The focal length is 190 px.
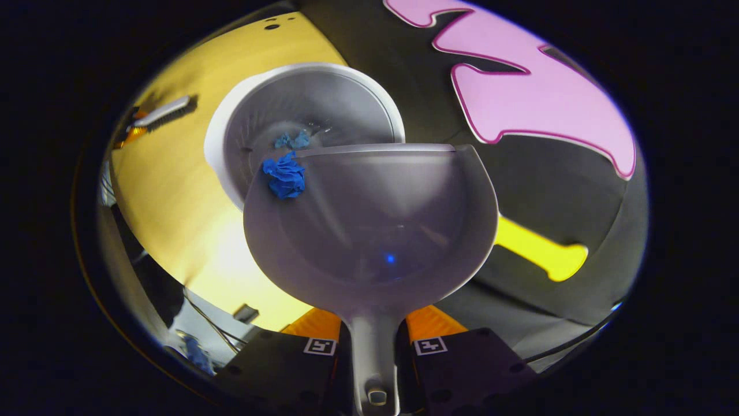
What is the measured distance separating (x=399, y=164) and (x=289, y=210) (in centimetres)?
11.6

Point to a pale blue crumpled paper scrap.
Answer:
(299, 140)

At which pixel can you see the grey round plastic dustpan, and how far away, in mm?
(381, 231), 165 mm

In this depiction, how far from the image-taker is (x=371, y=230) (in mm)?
165

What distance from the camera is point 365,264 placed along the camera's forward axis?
0.502 ft

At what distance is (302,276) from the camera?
129 millimetres

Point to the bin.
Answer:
[231,115]

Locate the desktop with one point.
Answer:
(168, 184)

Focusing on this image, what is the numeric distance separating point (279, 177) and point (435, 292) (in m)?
0.162

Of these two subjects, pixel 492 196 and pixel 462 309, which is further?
pixel 462 309

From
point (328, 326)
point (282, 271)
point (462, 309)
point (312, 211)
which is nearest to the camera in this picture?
point (328, 326)

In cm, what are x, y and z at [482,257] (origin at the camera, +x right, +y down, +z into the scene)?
(7.6, 3.4, 10.6)

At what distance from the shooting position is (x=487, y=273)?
0.532 m

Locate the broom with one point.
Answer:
(164, 111)

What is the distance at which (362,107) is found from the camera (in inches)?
7.75

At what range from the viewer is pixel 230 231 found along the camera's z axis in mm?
334

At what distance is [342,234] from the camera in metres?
0.165

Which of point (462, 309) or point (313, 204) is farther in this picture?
point (462, 309)

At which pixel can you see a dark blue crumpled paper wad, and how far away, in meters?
(284,176), 0.149 meters

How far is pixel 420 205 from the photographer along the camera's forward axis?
0.166 meters

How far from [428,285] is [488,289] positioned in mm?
636

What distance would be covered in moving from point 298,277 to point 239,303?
462mm

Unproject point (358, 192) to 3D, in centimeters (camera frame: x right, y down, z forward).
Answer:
(-1.2, -2.1, 17.1)
